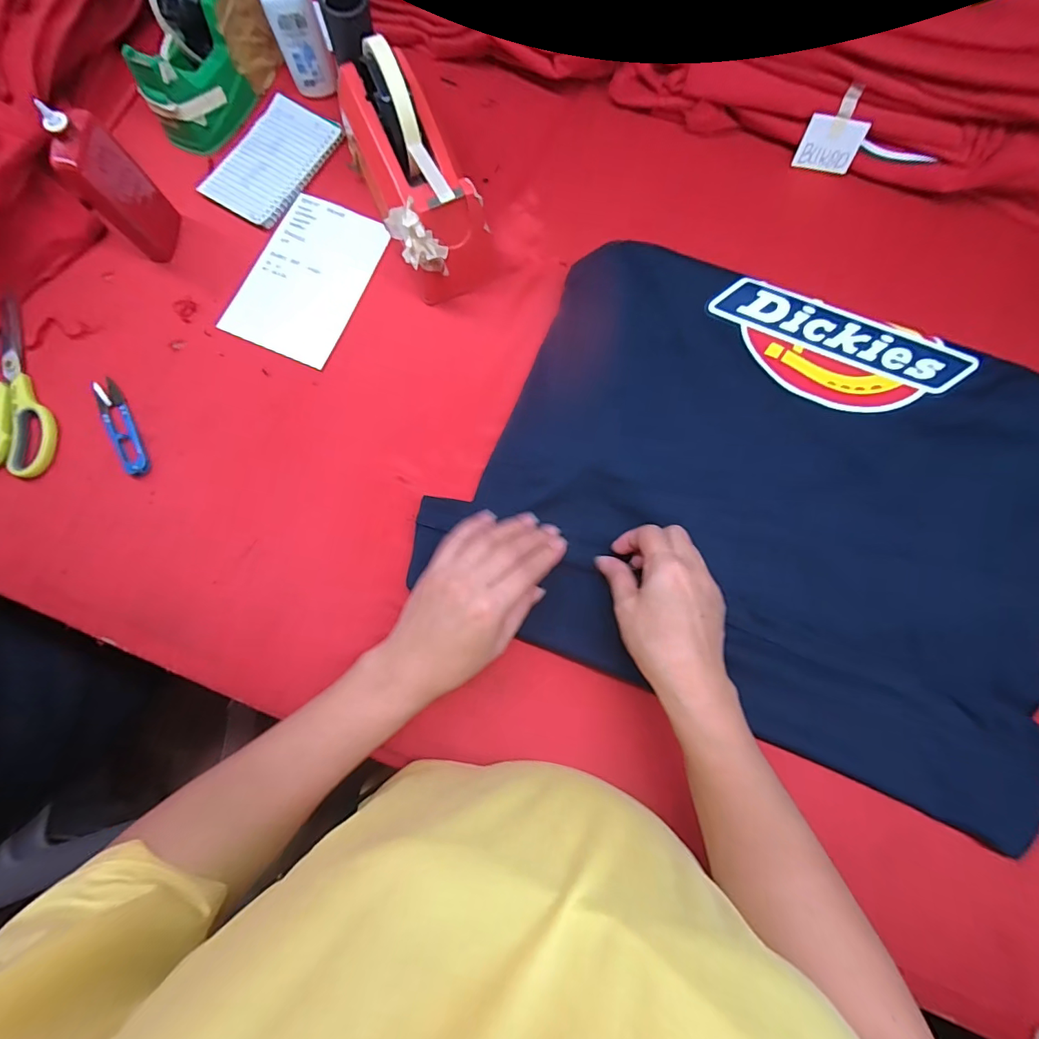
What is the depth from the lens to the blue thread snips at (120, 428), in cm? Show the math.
Opposite edges: (105, 379), (144, 476)
True size across the line of sight ≈ 9.4 cm
Size in the image = √((144 - 105)² + (476 - 379)²) = 105 px
Focal length ≈ 460 px
Distance from the camera = focal length × true size / size in the image = 460 × 9.4 / 105 = 41.2 cm
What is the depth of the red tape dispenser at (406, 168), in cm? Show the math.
Opposite edges: (360, 42), (485, 279)
True size across the line of sight ≈ 23.3 cm
Size in the image = √((485 - 360)² + (279 - 42)²) = 268 px
Distance from the camera = focal length × true size / size in the image = 460 × 23.3 / 268 = 40.0 cm
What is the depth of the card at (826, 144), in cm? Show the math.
Opposite edges: (792, 166), (870, 123)
True size across the line of sight ≈ 8.9 cm
Size in the image = √((870 - 792)² + (166 - 123)²) = 89 px
Distance from the camera = focal length × true size / size in the image = 460 × 8.9 / 89 = 46.0 cm
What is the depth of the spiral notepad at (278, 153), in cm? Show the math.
Opposite edges: (311, 111), (232, 213)
True size across the line of sight ≈ 12.8 cm
Size in the image = √((311 - 232)² + (213 - 111)²) = 129 px
Distance from the camera = focal length × true size / size in the image = 460 × 12.8 / 129 = 45.6 cm
